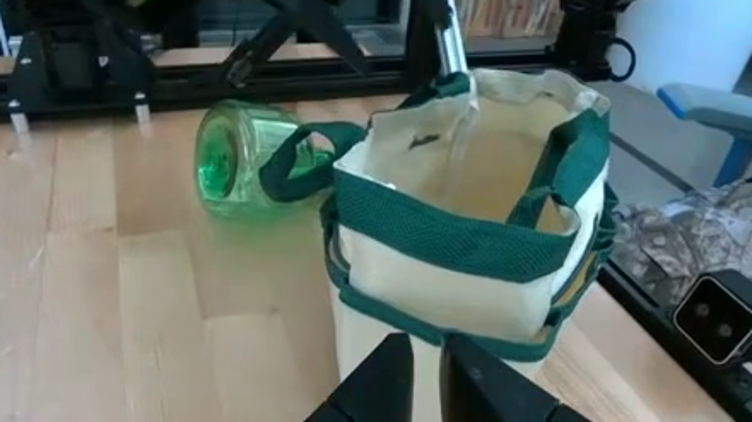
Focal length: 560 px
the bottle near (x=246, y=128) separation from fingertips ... 29.7 cm
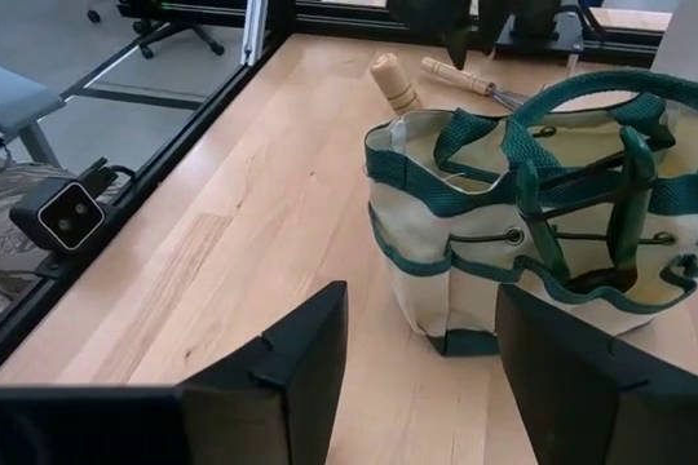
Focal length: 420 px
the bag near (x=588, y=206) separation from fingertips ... 11.6 cm
